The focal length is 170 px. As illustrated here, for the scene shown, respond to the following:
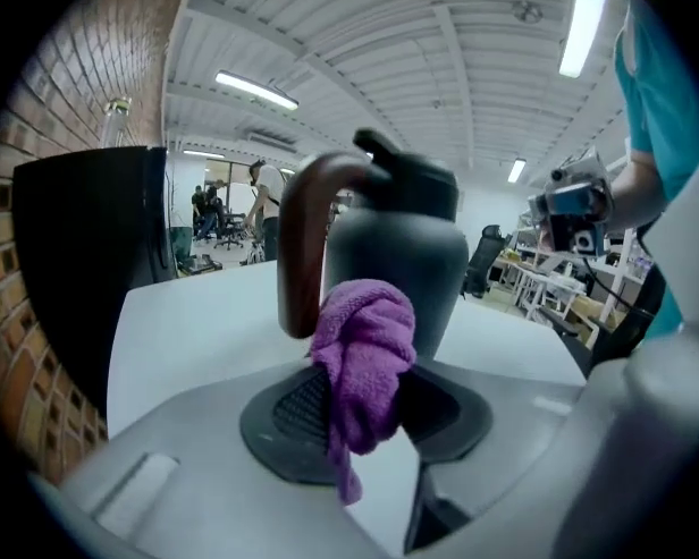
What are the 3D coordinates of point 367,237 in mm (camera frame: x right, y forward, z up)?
(13, 121, 30)

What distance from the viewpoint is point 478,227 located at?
3672 mm

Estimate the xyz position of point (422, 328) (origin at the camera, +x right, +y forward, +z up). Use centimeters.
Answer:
(6.1, 13.4, -4.1)

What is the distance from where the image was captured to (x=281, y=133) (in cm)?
325.8

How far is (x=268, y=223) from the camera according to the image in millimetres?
1342

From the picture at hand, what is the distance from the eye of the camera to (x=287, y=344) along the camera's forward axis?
0.721ft

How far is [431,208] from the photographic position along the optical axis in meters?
0.115

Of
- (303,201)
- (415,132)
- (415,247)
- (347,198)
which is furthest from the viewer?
(347,198)

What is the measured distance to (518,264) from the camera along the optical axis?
6.924 feet

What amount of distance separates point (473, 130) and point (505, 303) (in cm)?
317.6

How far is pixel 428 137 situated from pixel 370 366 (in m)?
4.389

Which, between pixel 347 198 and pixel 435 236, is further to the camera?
pixel 347 198

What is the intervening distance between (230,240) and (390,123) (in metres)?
4.226

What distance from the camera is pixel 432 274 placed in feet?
0.382

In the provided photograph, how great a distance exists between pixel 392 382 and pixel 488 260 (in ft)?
6.965

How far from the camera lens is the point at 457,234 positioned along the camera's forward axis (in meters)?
0.121

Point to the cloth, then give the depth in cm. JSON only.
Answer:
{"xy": [362, 352], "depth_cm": 9.2}

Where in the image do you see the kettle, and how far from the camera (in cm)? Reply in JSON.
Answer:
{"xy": [401, 264], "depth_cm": 11.6}

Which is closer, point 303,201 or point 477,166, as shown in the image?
point 303,201
